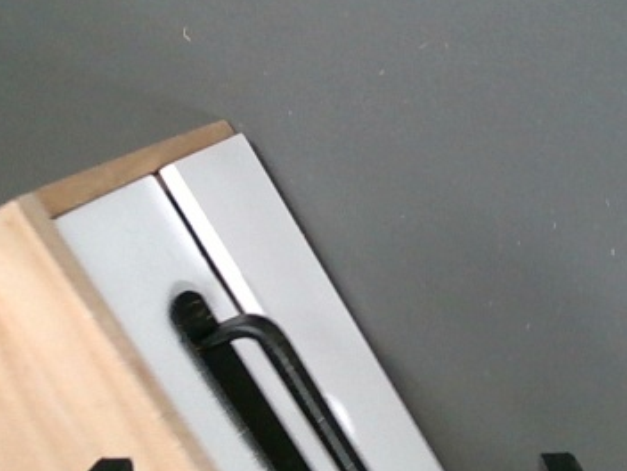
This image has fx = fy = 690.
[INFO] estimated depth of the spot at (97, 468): 14.8 centimeters
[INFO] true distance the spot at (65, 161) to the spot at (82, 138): 2.2 centimeters
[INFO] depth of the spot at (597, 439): 44.8 centimeters
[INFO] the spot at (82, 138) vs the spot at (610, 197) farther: the spot at (82, 138)
